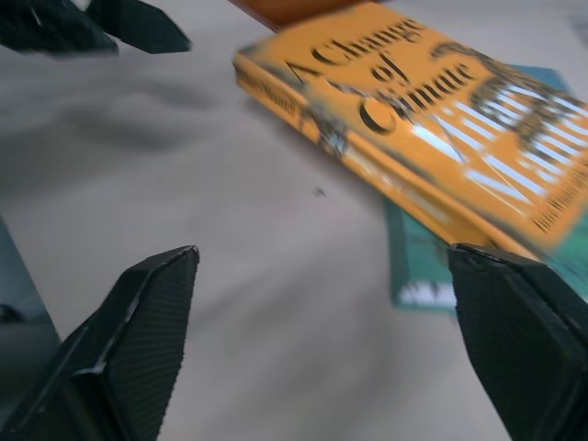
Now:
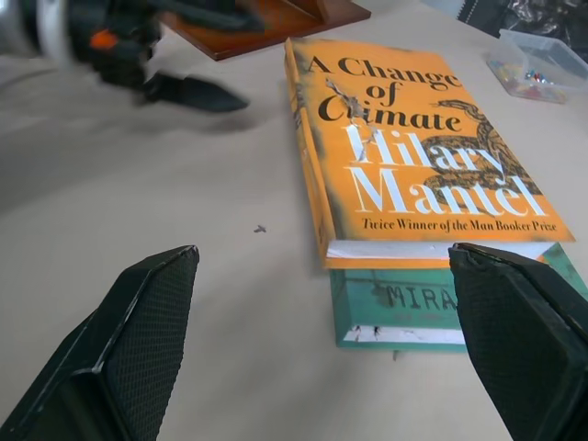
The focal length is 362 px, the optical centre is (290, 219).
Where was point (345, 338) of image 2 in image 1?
[403, 301]
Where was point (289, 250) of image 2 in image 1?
[347, 213]
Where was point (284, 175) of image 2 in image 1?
hidden
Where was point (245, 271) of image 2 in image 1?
[302, 230]
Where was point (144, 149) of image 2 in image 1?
[209, 116]
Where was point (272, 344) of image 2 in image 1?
[326, 301]
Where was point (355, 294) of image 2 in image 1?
[414, 254]
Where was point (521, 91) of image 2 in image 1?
out of view
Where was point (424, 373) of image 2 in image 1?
hidden
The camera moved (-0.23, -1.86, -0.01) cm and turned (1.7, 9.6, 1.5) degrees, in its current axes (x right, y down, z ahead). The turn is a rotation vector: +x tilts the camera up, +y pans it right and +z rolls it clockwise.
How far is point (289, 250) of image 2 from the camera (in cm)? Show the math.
Match in image 1: (347, 213)
Lens distortion: small
Corrected for the turn = (347, 213) rotated by (-1.7, -9.6, -1.5) degrees = (286, 223)
Shift in y = 223 − 250 = -27 px
Pixels from centre = 223 − 219 = 4 px
Depth = (focal length × move down − pixels from centre × move ahead) / shift = (362 × (-1.86) − 4 × (-0.01)) / (-27) = (-673.32 − (-0.04)) / (-27) = -673.28 / (-27) = 24.9 cm
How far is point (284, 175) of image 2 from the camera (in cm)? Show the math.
Match in image 1: hidden, so can't triangulate
Estimated depth ≈ 29.3 cm
